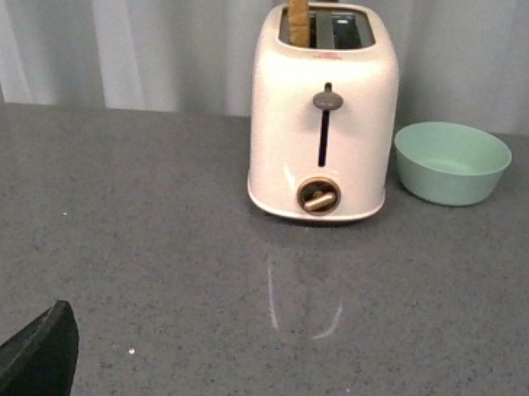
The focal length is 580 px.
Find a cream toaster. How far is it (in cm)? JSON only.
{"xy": [323, 105], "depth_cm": 46.5}
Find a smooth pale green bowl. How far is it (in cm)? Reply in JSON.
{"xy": [451, 177], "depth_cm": 57.0}
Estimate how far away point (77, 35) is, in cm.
76.2
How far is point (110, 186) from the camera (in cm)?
62.5
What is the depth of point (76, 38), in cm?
76.6
